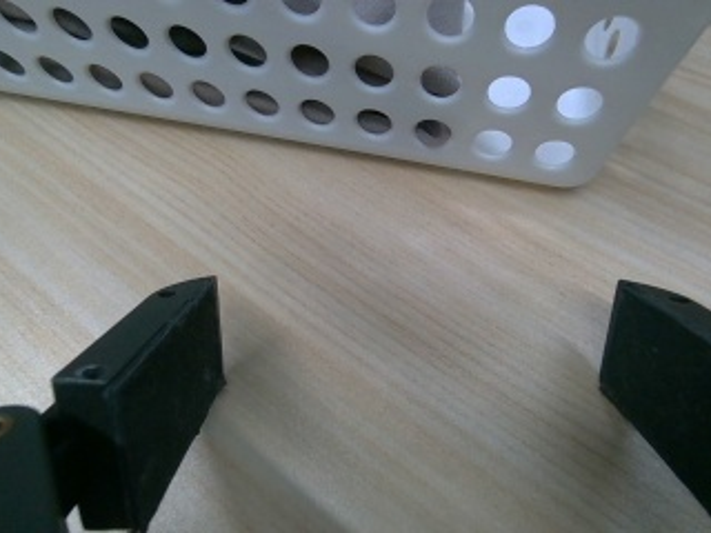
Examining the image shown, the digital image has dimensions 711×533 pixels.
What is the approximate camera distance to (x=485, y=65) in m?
0.095

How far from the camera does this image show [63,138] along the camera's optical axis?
138 millimetres

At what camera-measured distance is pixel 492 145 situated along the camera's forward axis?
0.120 metres

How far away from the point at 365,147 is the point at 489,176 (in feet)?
0.112

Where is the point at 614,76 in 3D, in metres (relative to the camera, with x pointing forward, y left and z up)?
(0.090, -0.049, 0.036)

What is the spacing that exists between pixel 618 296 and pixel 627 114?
0.130 ft

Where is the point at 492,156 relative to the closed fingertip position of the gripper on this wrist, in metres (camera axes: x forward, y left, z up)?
(0.006, -0.023, 0.034)

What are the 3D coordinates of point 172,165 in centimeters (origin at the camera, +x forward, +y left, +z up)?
(13.3, 5.0, 2.8)

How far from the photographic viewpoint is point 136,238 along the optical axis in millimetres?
122

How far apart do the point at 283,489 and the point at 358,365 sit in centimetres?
2.9

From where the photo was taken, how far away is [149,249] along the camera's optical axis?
0.394 ft

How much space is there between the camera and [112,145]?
137 millimetres

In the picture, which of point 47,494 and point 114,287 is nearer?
point 47,494

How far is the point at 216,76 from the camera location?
11.8 cm

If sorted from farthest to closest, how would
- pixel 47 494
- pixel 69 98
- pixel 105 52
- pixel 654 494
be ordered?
1. pixel 69 98
2. pixel 105 52
3. pixel 654 494
4. pixel 47 494

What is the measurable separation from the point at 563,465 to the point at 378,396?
0.039 m

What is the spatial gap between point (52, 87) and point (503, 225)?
0.428 ft

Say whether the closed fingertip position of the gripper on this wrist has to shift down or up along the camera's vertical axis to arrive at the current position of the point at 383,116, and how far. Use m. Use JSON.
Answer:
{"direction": "up", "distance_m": 0.045}

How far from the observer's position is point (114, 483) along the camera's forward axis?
0.058 meters

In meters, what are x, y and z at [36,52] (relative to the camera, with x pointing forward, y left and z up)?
(0.124, 0.081, 0.055)

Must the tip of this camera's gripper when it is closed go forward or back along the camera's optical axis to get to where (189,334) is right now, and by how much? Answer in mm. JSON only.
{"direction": "back", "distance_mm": 39}

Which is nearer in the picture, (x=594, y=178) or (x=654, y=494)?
(x=654, y=494)

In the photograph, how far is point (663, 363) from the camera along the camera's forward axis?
0.235 feet

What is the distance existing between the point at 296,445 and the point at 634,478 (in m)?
0.067

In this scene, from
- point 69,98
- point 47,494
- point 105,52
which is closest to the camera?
point 47,494

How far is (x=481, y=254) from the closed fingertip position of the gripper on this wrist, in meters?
0.023
